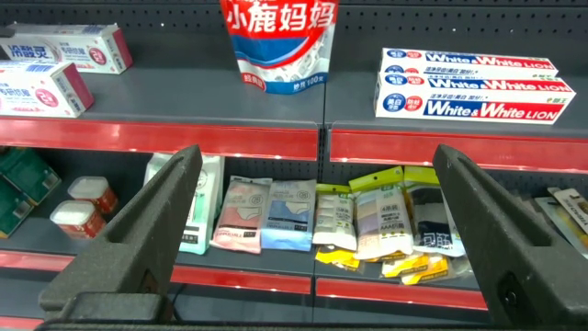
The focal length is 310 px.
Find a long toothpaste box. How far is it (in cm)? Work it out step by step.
Location: (411, 61)
Edge pixels: (381, 60), (555, 68)
Apparent size = sqrt((555 - 381)**2 + (68 - 60)**2) = 174 px
Real size ~ 20.9 cm
Distance from the camera = focal length * real size / apparent size = 310 * 20.9 / 174 = 37.2 cm
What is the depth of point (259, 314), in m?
0.74
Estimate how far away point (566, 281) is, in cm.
7.0
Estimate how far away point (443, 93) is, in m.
0.34
